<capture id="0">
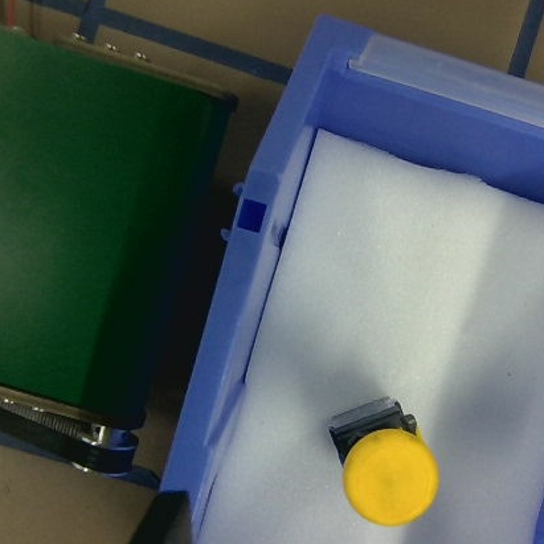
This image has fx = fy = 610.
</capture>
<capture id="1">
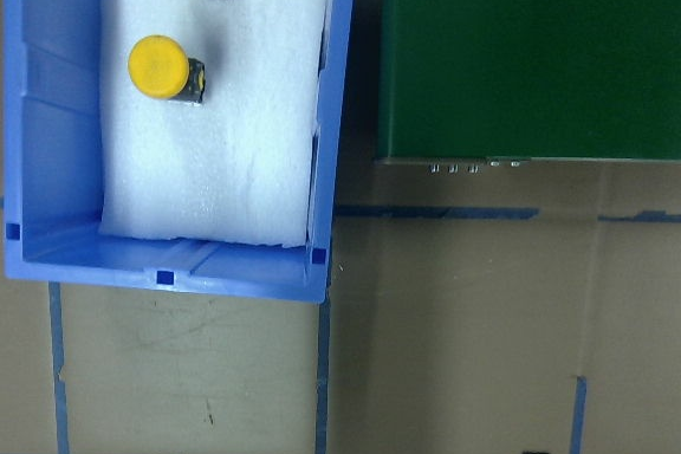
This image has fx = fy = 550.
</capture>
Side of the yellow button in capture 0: right.
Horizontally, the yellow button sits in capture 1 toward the left.
